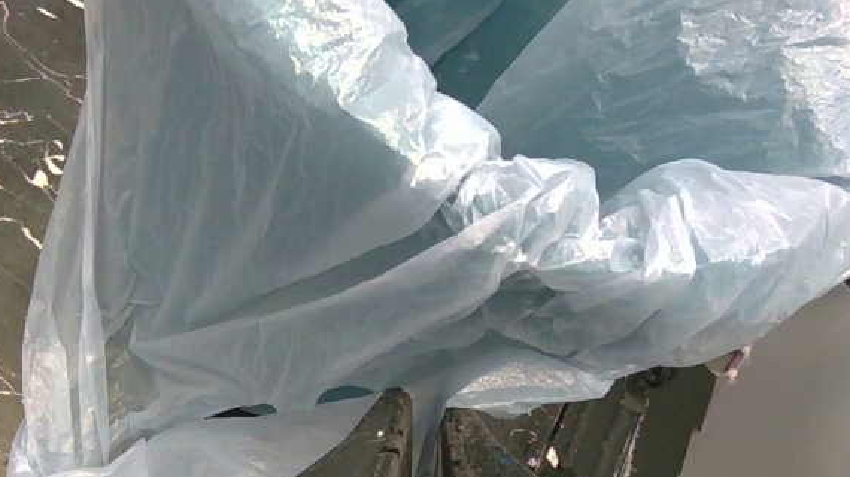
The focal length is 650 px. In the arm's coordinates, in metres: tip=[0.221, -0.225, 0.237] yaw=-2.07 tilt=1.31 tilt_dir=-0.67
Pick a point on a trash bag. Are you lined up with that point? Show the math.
Trash bag: pixel (307, 254)
Going straight down, the gripper lands at: (424, 403)
Offset right in the picture ~ -0.034 m
Offset up in the picture ~ 0.025 m
Picture right, in the arm's axes = (cos(yaw), sin(yaw)) = (cos(-2.07), sin(-2.07)) = (-0.479, -0.878)
Picture up, in the arm's axes = (-sin(yaw), cos(yaw)) = (0.878, -0.479)
Move = offset right * picture right + offset up * picture up = -0.034 * (-0.479, -0.878) + 0.025 * (0.878, -0.479) = (0.038, 0.018) m
New position = tip + move = (0.221, -0.225) + (0.038, 0.018) = (0.259, -0.207) m
Distance to move = sqrt(0.038**2 + 0.018**2) = 0.042 m
Lined up (within 0.02 m)? 0.042 >= 0.02, so no
